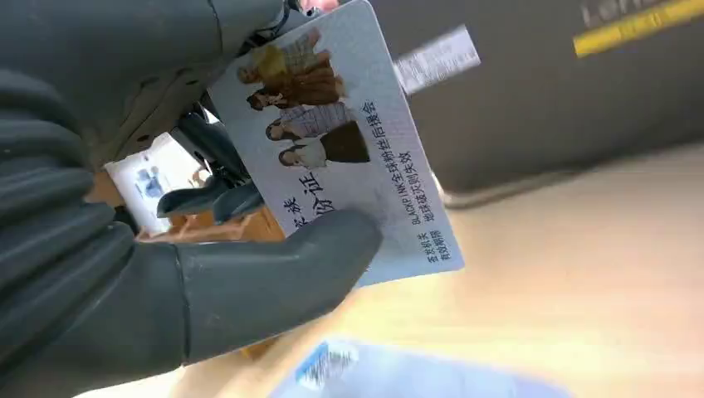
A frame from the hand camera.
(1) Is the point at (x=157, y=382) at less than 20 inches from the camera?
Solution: yes
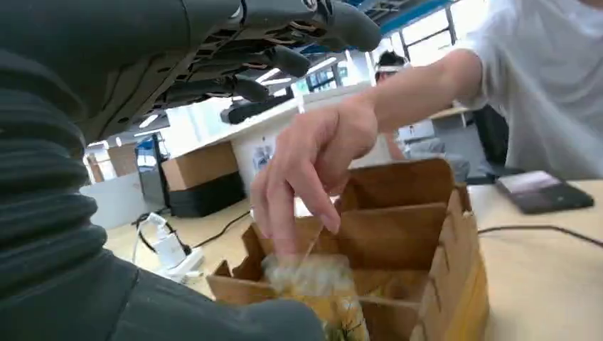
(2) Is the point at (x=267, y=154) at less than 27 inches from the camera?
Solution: no
